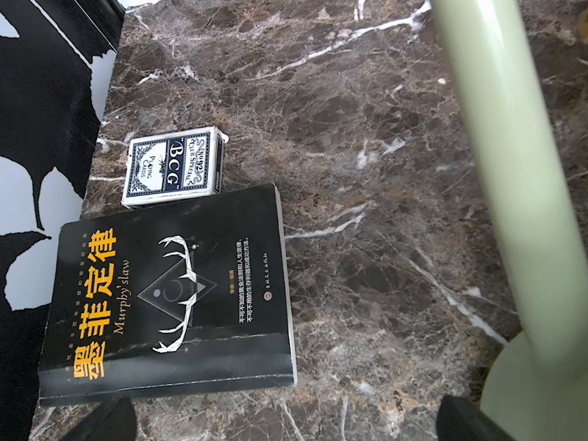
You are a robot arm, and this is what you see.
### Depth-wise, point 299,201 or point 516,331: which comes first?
point 516,331

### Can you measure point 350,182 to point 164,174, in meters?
0.169 meters

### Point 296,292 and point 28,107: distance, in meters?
0.329 meters

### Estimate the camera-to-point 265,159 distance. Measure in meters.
0.297 meters

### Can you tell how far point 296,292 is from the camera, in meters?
0.250 meters

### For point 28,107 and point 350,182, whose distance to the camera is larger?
point 28,107

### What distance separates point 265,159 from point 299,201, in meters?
0.054 meters

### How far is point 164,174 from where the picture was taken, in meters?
0.291 meters

